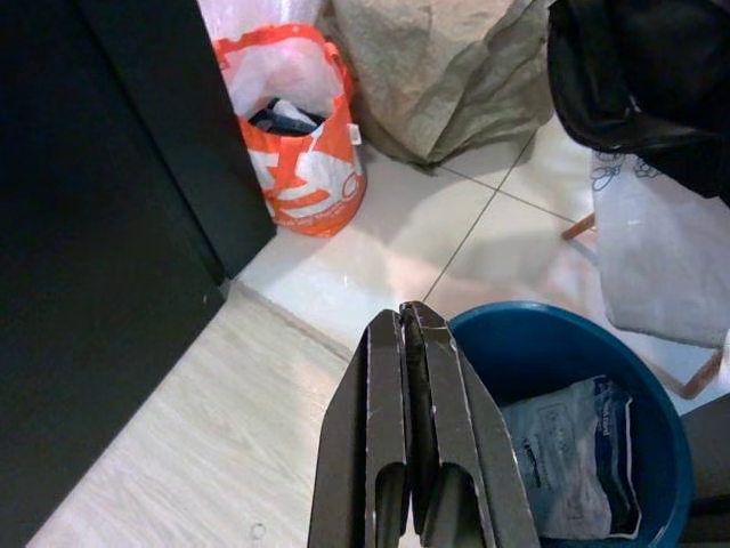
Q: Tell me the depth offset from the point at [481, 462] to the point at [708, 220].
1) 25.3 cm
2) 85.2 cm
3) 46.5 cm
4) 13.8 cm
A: 3
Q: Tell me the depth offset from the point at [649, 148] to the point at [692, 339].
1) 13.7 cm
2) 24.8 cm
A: 1
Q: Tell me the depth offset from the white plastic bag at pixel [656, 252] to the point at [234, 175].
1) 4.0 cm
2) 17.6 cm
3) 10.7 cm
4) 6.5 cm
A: 2
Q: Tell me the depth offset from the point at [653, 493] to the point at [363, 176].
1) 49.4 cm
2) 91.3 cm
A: 1
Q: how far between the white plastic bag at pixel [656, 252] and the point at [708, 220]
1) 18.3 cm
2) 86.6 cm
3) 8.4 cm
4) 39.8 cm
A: 3
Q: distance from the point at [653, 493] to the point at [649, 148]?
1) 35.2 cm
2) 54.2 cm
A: 1
